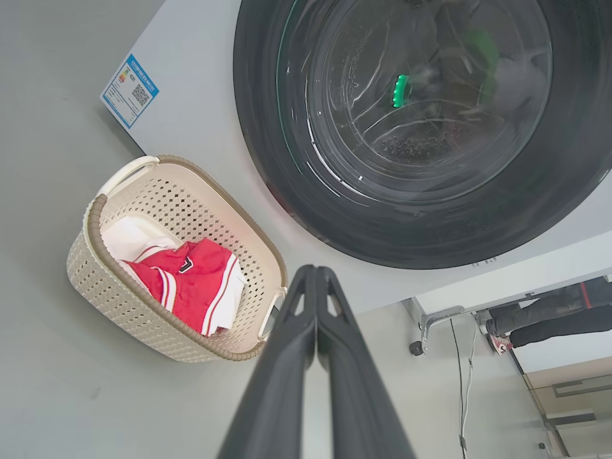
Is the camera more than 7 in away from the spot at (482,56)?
Yes.
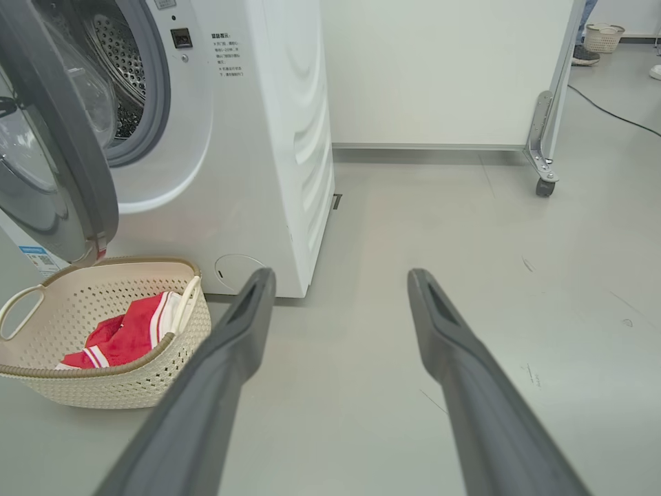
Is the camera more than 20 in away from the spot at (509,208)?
Yes.
